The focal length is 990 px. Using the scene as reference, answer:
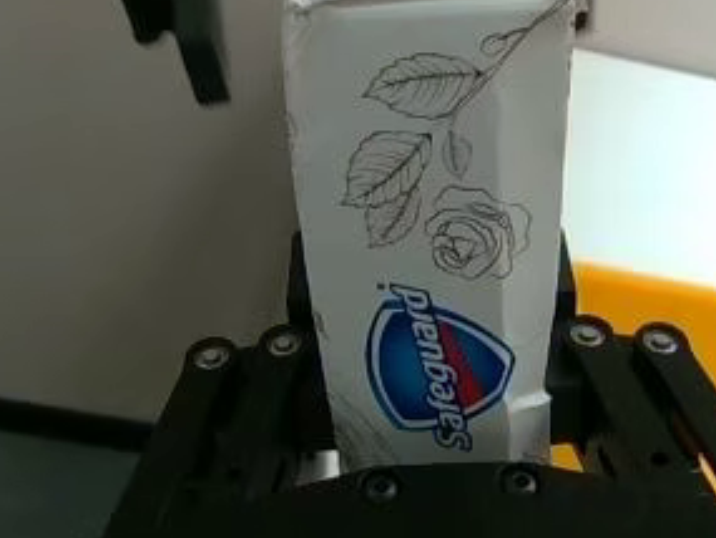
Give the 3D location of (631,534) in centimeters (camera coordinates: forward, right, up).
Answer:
(11.6, 3.1, -3.0)

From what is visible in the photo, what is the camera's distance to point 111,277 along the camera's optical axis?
1105 mm

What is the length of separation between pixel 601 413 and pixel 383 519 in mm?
42

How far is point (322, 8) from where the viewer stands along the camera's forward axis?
11.2 centimetres

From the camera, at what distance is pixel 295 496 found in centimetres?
12.5

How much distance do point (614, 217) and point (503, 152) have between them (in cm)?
62.1

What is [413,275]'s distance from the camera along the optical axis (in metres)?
0.132

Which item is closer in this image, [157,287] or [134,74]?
[134,74]

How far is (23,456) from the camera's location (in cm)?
122.6

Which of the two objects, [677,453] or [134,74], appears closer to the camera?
[677,453]

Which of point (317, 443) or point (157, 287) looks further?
point (157, 287)

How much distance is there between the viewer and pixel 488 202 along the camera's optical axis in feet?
0.407

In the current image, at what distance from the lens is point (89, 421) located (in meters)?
1.238

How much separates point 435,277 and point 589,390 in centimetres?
3.4

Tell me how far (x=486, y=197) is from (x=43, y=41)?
35.00 inches

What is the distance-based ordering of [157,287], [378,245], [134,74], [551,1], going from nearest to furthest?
[551,1] < [378,245] < [134,74] < [157,287]

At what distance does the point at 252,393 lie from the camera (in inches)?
5.91

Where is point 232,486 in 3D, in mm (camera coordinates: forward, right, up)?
(138, -17, -29)

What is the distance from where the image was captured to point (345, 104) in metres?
0.119

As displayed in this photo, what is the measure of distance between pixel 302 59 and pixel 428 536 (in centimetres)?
5.8

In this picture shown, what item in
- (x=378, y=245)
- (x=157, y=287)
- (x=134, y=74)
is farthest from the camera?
(x=157, y=287)

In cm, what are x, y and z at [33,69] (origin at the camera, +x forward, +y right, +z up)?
(94.9, -31.3, 19.4)

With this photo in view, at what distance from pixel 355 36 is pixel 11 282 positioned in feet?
3.531
